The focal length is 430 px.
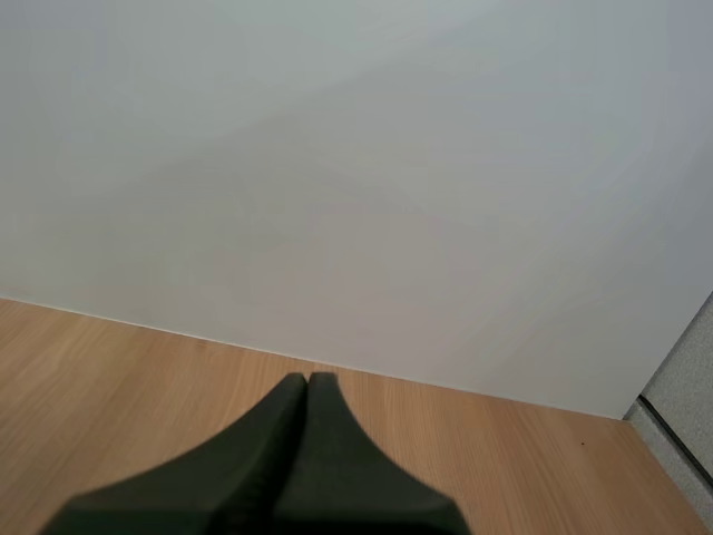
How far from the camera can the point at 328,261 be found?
17.73 inches

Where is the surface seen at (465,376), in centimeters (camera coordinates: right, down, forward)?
(12.9, 12.7, 52.4)

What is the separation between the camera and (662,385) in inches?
20.58

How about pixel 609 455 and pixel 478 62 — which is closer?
pixel 478 62

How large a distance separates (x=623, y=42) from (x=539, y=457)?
409 millimetres

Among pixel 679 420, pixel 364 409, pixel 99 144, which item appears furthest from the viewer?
pixel 679 420

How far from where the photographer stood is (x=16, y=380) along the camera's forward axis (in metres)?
0.388

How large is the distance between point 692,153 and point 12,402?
65.1cm

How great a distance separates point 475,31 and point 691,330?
0.415 metres

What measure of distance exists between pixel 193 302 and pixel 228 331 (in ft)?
0.170

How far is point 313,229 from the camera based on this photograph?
433 millimetres

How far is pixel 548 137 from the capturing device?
1.288 feet

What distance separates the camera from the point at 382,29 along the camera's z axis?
1.152 ft

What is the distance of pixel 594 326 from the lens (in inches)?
19.31

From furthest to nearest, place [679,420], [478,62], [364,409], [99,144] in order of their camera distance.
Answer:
[679,420] > [364,409] > [99,144] > [478,62]

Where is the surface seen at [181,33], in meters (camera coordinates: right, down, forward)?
(-0.146, -0.196, 0.352)

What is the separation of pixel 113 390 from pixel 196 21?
336 millimetres

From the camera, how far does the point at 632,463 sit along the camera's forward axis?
492 millimetres

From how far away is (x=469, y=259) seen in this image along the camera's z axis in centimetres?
45.0

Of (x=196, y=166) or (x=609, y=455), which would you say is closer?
(x=196, y=166)

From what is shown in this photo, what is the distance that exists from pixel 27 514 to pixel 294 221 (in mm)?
304

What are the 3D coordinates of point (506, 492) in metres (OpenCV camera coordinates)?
(0.142, 0.213, 0.414)
